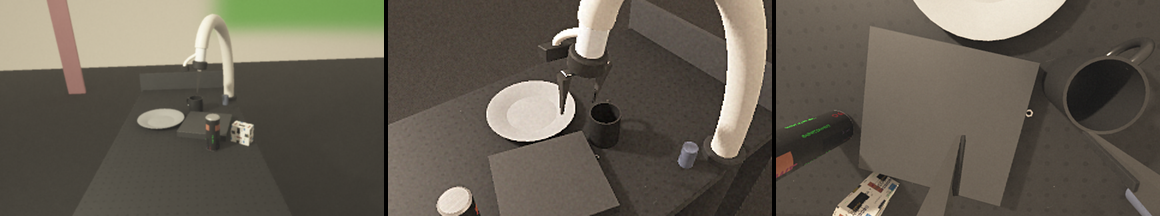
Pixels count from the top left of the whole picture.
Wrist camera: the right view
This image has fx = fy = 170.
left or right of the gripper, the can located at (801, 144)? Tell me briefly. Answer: For the can located at (801, 144), it's left.
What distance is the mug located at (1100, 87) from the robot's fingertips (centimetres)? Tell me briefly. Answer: That's about 16.9 cm.
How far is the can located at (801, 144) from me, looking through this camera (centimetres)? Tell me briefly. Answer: 20.2 cm from the camera.
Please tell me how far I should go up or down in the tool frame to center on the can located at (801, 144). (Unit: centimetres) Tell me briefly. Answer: Estimate: 6.6 cm down.
